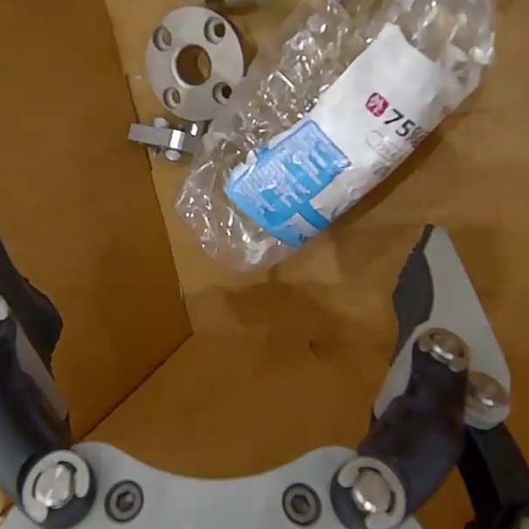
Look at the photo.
how wide the printed label at 381,109 is, in centimetres? 3.7
Okay, and how long is the printed label at 381,109, in centimetres? 8.7
Could you estimate how far the printed label at 381,109 is from the camera, in centimetres? 14.9
